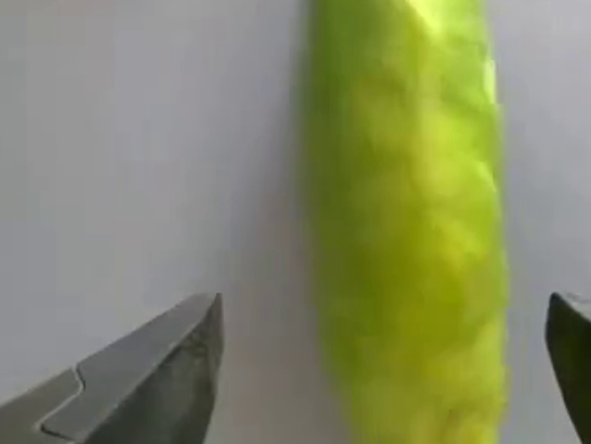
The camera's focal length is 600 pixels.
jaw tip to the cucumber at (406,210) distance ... 2.5 centimetres
